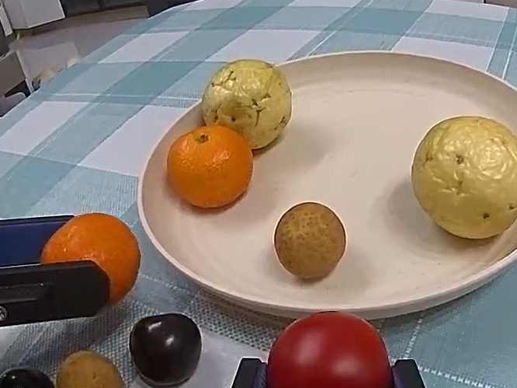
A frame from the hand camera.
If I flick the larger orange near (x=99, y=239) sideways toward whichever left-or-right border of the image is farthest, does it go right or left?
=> right
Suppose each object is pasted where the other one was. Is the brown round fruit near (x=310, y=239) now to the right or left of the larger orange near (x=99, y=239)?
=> left
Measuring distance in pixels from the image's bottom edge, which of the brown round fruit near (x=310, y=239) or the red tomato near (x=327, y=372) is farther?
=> the brown round fruit
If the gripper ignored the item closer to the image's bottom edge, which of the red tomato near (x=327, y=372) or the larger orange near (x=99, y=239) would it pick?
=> the larger orange
